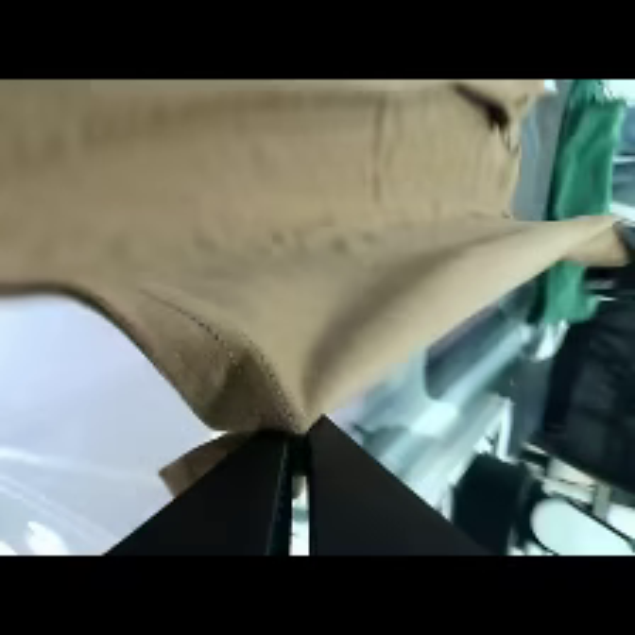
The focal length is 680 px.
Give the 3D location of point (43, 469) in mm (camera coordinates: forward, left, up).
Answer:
(326, 121, -67)

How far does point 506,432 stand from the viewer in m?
0.981

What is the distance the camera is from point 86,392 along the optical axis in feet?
1.103

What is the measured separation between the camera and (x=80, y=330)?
323mm

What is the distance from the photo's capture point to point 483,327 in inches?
33.18

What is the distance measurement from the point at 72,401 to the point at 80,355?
0.075ft

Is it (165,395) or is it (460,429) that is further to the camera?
(460,429)

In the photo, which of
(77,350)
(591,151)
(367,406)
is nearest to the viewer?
(77,350)

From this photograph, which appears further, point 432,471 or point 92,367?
point 432,471

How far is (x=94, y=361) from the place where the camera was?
336 millimetres

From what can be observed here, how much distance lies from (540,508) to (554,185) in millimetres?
431

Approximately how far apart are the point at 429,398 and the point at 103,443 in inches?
17.33

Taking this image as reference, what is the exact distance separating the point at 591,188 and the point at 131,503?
0.775 meters

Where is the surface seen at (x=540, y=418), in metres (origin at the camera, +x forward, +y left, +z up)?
(1.245, -0.446, -0.164)

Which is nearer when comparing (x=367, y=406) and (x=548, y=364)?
(x=367, y=406)

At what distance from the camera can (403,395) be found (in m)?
0.677

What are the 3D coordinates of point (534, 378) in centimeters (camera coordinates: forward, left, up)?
(112.1, -39.2, -8.2)

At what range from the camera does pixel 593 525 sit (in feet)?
2.321

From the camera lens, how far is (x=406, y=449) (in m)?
0.660

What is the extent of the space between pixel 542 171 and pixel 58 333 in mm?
733

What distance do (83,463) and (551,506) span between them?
22.39 inches

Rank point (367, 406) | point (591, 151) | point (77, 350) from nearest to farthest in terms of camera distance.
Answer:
1. point (77, 350)
2. point (367, 406)
3. point (591, 151)

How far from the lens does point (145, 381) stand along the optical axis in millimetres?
368
